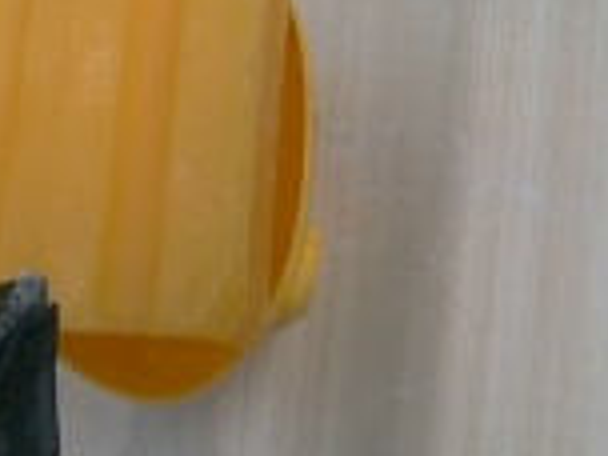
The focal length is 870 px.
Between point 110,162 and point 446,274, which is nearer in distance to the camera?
point 110,162

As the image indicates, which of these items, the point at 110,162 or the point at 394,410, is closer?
the point at 110,162

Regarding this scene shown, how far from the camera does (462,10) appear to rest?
0.242m

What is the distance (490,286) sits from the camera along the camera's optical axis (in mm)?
222

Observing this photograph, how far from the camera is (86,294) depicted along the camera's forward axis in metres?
0.148

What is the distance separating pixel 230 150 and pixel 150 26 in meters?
0.028

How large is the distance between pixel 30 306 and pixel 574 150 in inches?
6.79

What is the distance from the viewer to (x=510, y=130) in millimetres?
232

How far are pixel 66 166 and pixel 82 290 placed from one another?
0.074 ft

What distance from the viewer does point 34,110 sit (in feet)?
0.516

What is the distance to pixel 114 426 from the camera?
0.228 m

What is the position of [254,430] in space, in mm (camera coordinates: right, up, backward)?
(-13, -52, -222)

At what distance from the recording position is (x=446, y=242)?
0.743 feet

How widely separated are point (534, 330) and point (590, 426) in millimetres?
27

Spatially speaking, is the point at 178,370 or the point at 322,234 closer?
the point at 178,370

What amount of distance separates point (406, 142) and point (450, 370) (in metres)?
0.062

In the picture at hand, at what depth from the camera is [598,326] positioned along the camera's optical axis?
0.704 feet

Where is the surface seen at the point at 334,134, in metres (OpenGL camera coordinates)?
(0.008, 0.025, -0.240)

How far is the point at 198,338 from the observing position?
14.8cm

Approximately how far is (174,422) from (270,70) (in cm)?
10.8

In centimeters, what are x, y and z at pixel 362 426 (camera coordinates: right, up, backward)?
(1.5, -5.0, -21.8)
